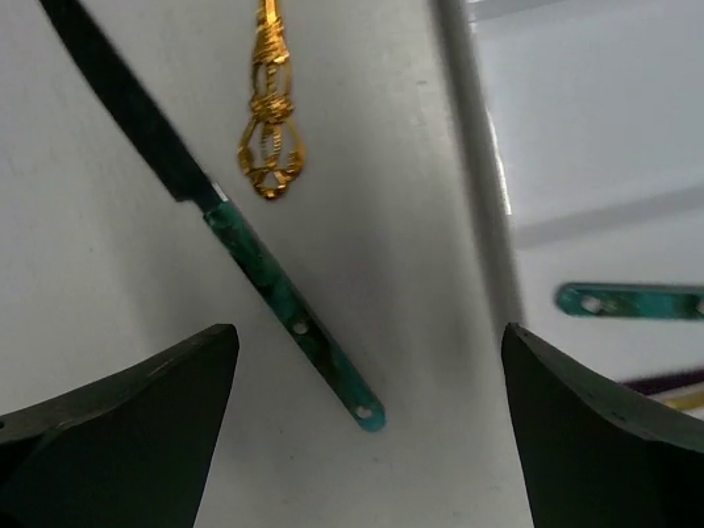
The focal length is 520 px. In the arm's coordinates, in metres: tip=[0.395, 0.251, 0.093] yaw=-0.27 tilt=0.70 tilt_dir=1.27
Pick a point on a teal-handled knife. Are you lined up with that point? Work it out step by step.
Teal-handled knife: pixel (116, 87)
Spot straight below the gripper: (370, 290)
Error right in the picture ≈ -0.098 m
Error up in the picture ≈ 0.079 m
Picture right, in the arm's axes = (cos(yaw), sin(yaw)) = (cos(-0.27), sin(-0.27)) = (0.964, -0.267)
Picture up, in the arm's axes = (-sin(yaw), cos(yaw)) = (0.267, 0.964)
Move = error right · picture right + error up · picture up = -0.098 · (0.964, -0.267) + 0.079 · (0.267, 0.964) = (-0.073, 0.102) m
Goal = tip + move = (0.395, 0.251) + (-0.073, 0.102) = (0.322, 0.353) m
Length of the move = √((-0.073)² + 0.102²) = 0.125 m
Lined up (within 0.02 m)? 0.125 ≥ 0.02, so no
